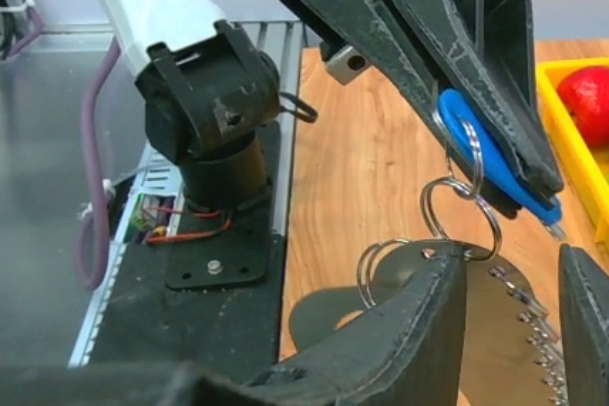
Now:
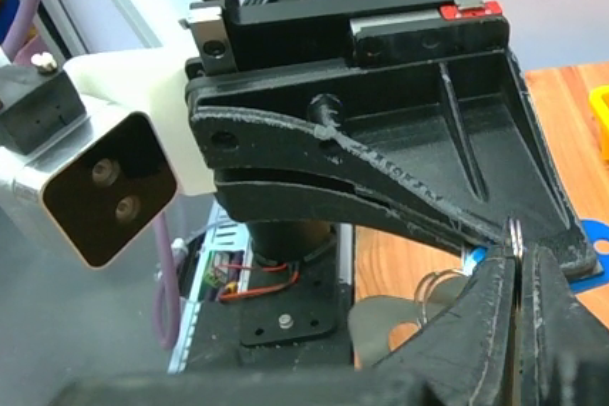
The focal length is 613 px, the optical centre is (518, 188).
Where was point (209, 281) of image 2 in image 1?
[137, 224]
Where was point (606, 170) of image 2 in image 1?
hidden
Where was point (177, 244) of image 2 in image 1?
[105, 184]
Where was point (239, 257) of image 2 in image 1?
[170, 201]
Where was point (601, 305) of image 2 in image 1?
[528, 270]
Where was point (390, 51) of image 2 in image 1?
moved
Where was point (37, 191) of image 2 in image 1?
moved
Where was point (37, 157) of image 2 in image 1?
moved
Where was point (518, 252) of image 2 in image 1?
moved
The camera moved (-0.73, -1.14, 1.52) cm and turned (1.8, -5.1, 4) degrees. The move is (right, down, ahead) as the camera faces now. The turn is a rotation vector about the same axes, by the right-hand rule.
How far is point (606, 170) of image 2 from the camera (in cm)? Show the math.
In image 1: hidden, so can't triangulate
Depth by eye: about 59.8 cm
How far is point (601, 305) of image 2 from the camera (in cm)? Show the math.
In image 1: (528, 270)
Lens distortion: small
Corrected for the turn = (528, 270) rotated by (-1.8, 5.1, -4) degrees = (589, 287)
Parallax in y = 287 - 305 = -18 px
Pixels from centre = 287 - 188 = 99 px
Depth = (focal length * move down - pixels from centre * move ahead) / parallax = (613 * (-1.14) - 99 * 1.52) / (-18) = (-698.82 - 150.48) / (-18) = -849.3 / (-18) = 47.2 cm
